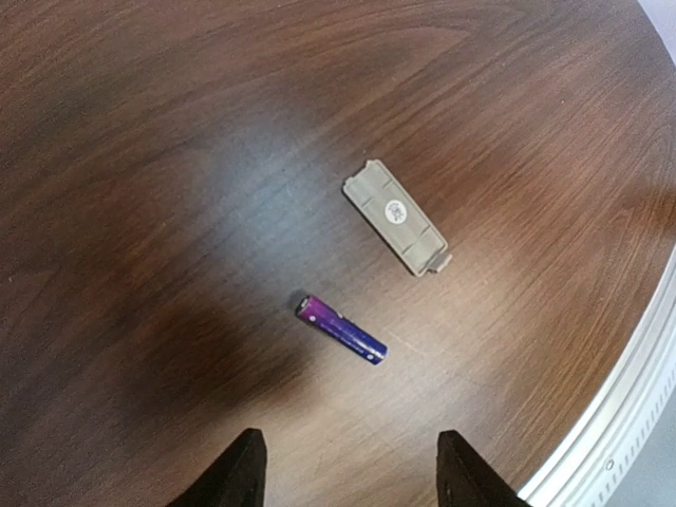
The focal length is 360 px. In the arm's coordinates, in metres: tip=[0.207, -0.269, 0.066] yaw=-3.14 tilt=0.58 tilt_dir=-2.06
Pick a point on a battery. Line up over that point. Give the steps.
Battery: at (313, 311)
Spot straight below the gripper: (309, 393)
Offset right in the picture: about -0.001 m
Offset up in the picture: about 0.038 m
Picture right, in the arm's axes = (cos(yaw), sin(yaw)) = (cos(-3.14), sin(-3.14)) = (-1.000, -0.002)
Picture up, in the arm's axes = (-sin(yaw), cos(yaw)) = (0.002, -1.000)
Move = offset right * picture right + offset up * picture up = -0.001 * (-1.000, -0.002) + 0.038 * (0.002, -1.000) = (0.001, -0.038) m
Goal = tip + move = (0.207, -0.269) + (0.001, -0.038) = (0.208, -0.307) m
Distance to move = sqrt(0.001^2 + (-0.038)^2) = 0.038 m
Already lined up (within 0.02 m)? 0.038 >= 0.02, so no
